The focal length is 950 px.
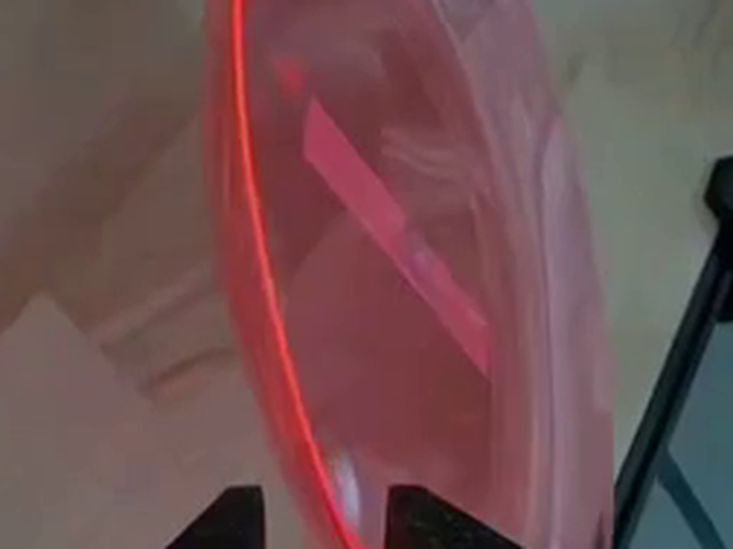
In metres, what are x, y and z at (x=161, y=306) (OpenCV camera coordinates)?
(-0.048, 0.007, 0.214)

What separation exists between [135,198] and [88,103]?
2.3 cm

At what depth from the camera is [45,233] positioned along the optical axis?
0.195 m

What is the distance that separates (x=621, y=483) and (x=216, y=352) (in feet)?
0.599

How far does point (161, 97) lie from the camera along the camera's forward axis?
0.222 m

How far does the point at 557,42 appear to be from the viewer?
345 mm

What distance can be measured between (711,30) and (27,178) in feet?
1.091

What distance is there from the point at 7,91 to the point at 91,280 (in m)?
0.043

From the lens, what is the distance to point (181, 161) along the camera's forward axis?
0.224 metres

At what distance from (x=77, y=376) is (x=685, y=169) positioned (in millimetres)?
286

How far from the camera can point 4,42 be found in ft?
0.639

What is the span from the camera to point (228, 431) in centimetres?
22.2

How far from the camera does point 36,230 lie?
0.194 meters

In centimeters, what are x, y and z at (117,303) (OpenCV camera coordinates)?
(-5.6, 0.6, 20.6)

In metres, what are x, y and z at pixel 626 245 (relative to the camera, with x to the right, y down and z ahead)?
(0.094, -0.010, 0.364)

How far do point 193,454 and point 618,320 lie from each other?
19.1cm

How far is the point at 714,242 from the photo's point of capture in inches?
16.31

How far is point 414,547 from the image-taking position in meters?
0.089
